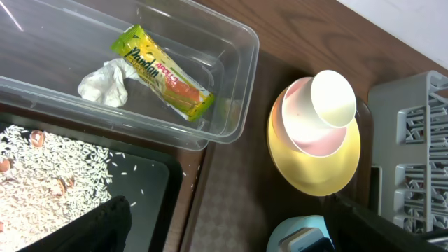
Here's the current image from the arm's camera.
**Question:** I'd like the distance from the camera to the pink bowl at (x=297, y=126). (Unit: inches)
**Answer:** around 13.1 in

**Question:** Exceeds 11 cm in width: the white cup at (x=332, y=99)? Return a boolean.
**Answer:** false

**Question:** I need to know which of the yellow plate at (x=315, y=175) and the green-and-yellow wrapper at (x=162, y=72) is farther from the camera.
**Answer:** the yellow plate

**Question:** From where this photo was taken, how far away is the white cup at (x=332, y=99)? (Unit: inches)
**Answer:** around 12.0 in

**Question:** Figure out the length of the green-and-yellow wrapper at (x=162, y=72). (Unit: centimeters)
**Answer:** around 13.5 cm

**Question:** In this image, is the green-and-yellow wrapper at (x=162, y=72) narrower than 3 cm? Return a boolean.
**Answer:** false

